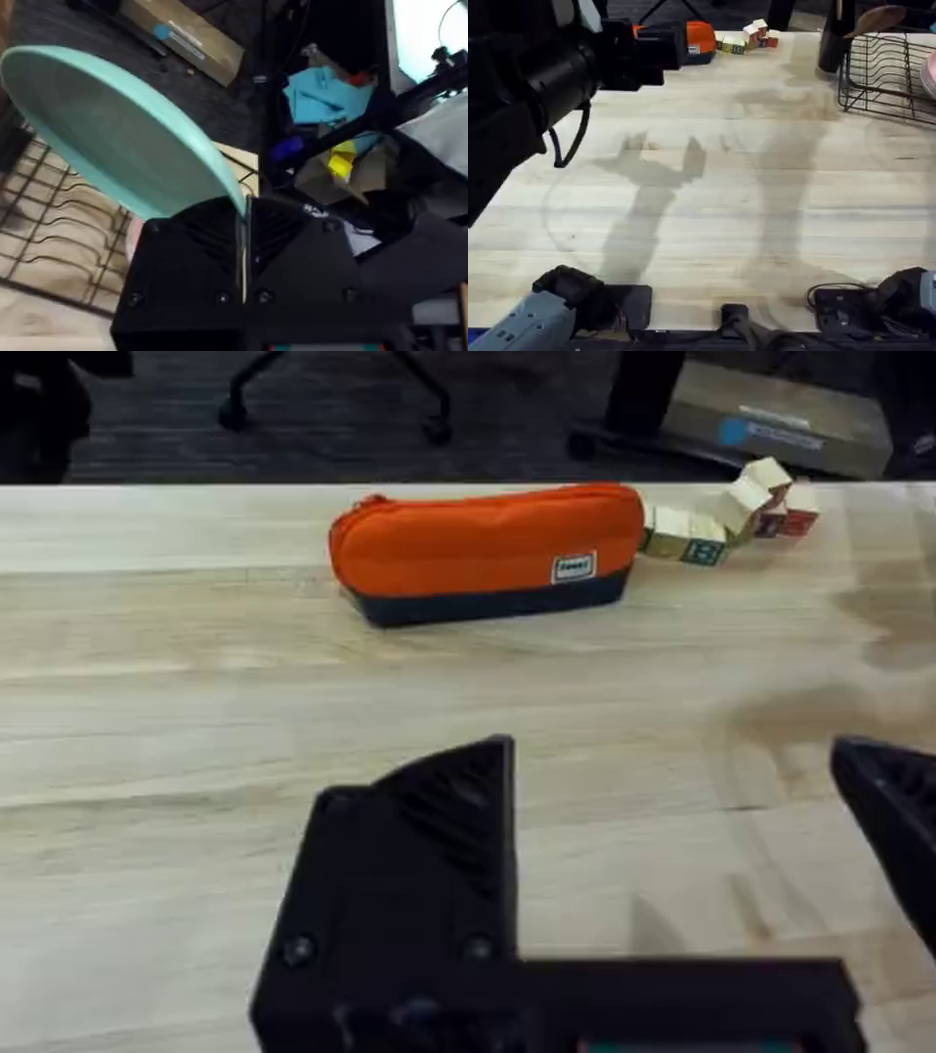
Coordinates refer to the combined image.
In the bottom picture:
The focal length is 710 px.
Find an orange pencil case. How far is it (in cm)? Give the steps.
Position in the image: (484, 546)
Endpoints: (331, 564), (638, 547)
Size in the image = √((638 − 331)² + (564 − 547)²) = 307 px
Physical size ≈ 23.1 cm
Distance from the camera = focal length × physical size / size in the image = 710 × 23.1 / 307 = 53.4 cm
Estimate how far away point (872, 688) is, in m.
0.57
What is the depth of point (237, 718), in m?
0.49
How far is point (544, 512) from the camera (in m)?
0.49
